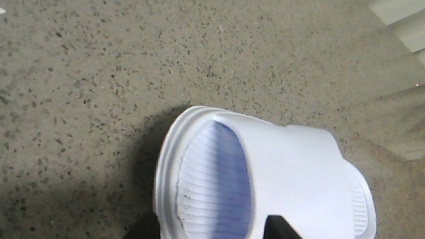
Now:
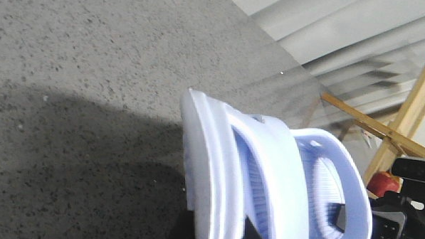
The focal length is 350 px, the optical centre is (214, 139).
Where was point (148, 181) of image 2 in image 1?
hidden
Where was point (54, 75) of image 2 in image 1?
[237, 56]
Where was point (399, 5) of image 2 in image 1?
out of view
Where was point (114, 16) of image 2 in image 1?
[278, 15]
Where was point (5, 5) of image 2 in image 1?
[211, 0]
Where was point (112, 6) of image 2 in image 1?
[276, 7]
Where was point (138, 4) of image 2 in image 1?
[295, 7]
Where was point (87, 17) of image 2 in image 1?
[260, 14]
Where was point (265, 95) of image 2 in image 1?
[400, 104]
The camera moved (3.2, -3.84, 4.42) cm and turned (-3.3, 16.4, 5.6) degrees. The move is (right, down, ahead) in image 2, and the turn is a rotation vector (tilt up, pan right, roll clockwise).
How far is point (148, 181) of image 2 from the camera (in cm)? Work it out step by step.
Same point in image 1: hidden, so can't triangulate
Depth by eye ≈ 26.6 cm
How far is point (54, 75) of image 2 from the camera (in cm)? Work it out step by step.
Same point in image 1: (237, 56)
Lens distortion: small
Corrected for the turn = (237, 56) rotated by (3.3, -16.4, -5.6) degrees = (125, 35)
Shift in x = 125 - 54 = 71 px
Pixels from centre = 125 - 214 = -89 px
Depth = (focal length × move right - pixels from centre × move ahead) / shift = (350 × 3.2 - (-89) × 4.42) / 71 = (1120 - (-393.38)) / 71 = 1513.38 / 71 = 21.3 cm
